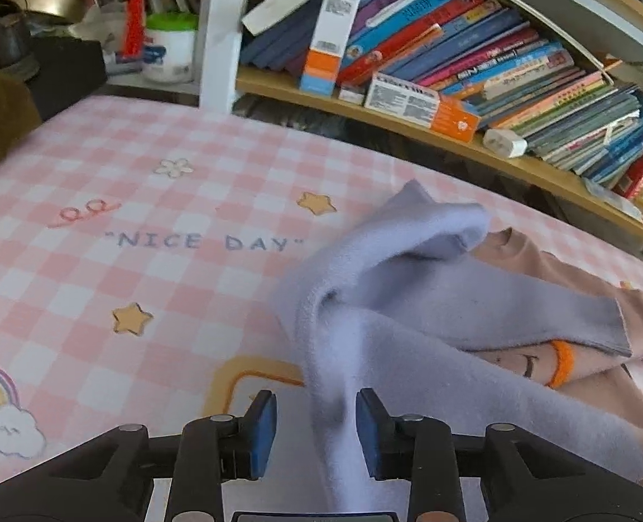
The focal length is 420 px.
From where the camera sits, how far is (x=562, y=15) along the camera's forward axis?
20.78 inches

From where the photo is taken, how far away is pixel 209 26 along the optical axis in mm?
421

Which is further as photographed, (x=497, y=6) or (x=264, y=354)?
(x=497, y=6)

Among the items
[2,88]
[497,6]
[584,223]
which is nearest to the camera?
[2,88]

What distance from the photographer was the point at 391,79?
0.493 m

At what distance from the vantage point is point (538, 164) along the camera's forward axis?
1.730ft

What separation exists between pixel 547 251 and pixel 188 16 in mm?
577

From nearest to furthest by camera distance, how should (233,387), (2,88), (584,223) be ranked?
(233,387), (2,88), (584,223)

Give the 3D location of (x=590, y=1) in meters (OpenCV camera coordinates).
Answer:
(0.372, -0.375, 0.409)

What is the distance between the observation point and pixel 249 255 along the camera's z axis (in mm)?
303

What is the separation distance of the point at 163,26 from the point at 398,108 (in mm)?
337

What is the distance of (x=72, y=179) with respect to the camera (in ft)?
1.077

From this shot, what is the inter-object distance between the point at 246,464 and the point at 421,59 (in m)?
0.533

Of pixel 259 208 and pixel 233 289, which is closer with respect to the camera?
pixel 233 289

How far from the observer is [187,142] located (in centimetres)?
41.4

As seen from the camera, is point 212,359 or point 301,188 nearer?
point 212,359

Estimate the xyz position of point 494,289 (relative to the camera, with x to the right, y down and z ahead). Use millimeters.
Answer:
(138, 21, 314)

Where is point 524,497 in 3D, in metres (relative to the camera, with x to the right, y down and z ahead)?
(0.036, 0.041, 0.059)

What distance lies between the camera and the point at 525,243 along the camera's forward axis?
39.4 centimetres

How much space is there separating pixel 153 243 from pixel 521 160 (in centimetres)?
46.9

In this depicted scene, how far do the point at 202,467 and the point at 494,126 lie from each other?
57.0 cm

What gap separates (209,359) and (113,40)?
2.040ft

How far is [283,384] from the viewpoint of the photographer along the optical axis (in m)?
0.227
